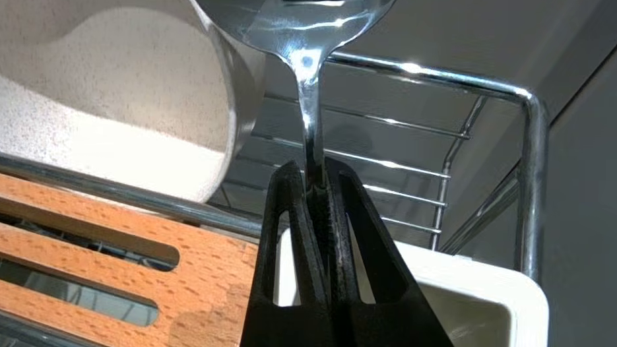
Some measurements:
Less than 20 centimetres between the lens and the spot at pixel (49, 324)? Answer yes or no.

yes

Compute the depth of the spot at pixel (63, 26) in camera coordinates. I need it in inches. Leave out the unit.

7

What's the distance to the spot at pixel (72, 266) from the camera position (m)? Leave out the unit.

0.15

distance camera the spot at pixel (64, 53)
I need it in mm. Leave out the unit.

188

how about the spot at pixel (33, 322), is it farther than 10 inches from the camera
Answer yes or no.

no

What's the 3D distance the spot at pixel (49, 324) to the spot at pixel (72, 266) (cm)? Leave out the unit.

2

